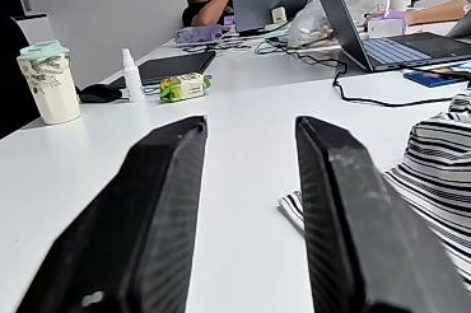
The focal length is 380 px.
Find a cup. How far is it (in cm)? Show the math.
Position in the image: (43, 62)
Opposite edges: (40, 45), (59, 122)
Size in the image = √((59 − 40)² + (122 − 45)²) = 79 px
True size ≈ 14.5 cm
Distance = focal length × true size / size in the image = 380 × 14.5 / 79 = 69.7 cm
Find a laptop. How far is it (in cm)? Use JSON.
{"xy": [414, 50], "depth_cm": 85.7}
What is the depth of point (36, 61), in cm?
66.6
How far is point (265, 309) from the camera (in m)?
0.259
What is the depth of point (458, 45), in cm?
83.7
